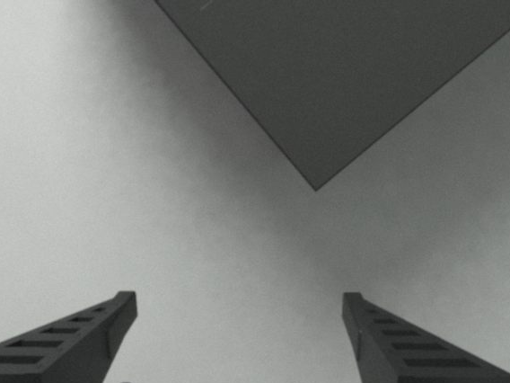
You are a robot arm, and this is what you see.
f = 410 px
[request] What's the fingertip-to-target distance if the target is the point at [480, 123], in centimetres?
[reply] Around 15.2 cm.
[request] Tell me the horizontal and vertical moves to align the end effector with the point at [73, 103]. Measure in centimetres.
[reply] 8.4 cm to the left, 6.8 cm up.
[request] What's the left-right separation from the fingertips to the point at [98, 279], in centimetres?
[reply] 8.1 cm to the left.
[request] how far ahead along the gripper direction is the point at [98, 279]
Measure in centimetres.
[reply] Around 7.4 cm.
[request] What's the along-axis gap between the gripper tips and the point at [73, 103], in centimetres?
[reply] Around 7.4 cm.
